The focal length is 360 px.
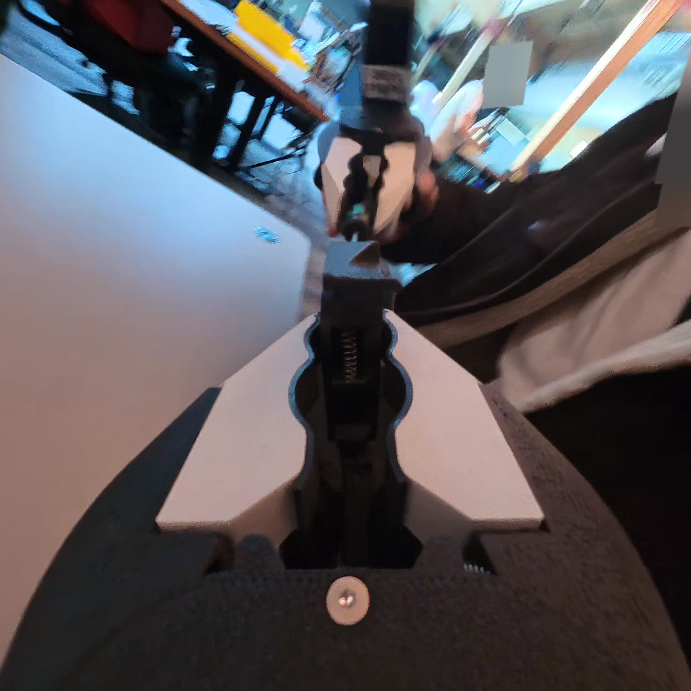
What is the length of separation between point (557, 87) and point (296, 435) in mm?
6044

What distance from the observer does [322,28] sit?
13.656ft

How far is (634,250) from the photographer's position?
10.86 inches

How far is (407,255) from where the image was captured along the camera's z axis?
0.440 metres

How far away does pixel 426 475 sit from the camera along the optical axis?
0.071m

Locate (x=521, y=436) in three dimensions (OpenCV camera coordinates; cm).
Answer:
(3.9, 2.0, 7.9)

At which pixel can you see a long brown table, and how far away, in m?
(223,42), 1.220 m

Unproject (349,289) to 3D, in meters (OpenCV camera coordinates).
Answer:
(0.001, -0.016, 0.106)

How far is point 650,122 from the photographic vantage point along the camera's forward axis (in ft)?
1.035

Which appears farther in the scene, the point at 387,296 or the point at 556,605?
the point at 387,296

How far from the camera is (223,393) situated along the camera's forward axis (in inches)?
3.64

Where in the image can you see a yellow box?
[267, 35]

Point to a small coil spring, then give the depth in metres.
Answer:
[350,356], 0.121 metres

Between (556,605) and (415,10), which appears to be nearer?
(556,605)

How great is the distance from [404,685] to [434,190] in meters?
0.398

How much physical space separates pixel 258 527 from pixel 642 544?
0.659 feet

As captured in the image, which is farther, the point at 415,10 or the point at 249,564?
the point at 415,10

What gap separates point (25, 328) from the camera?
230 mm

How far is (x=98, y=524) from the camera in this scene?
0.064 m

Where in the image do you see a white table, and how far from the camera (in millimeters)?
(64, 243), 296 millimeters

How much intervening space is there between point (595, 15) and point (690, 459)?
615.5 cm
